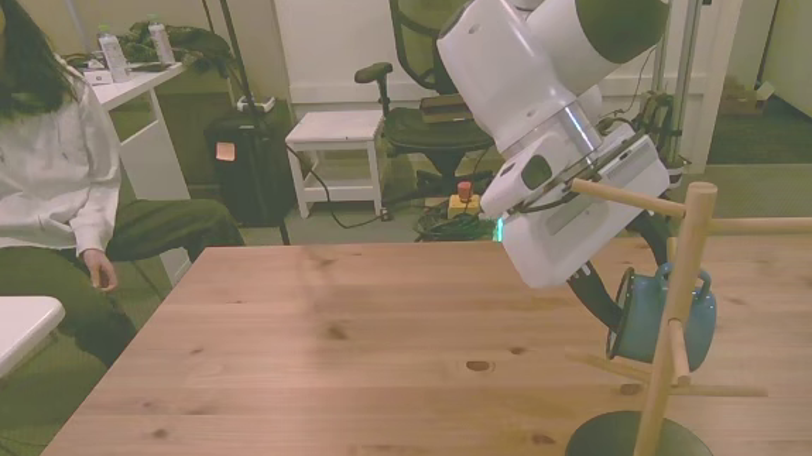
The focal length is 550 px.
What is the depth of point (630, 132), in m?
0.56
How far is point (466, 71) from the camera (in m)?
0.49
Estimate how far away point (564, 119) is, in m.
0.49
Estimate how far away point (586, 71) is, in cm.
53.0
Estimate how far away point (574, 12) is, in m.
0.50
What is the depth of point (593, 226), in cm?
51.8
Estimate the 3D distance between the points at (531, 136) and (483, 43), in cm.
9.0
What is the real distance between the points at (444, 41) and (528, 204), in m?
0.17
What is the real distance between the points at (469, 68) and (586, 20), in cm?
11.3
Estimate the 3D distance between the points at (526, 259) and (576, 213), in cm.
6.9
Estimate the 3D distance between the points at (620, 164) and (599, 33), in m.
0.12
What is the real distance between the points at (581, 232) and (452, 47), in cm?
20.3
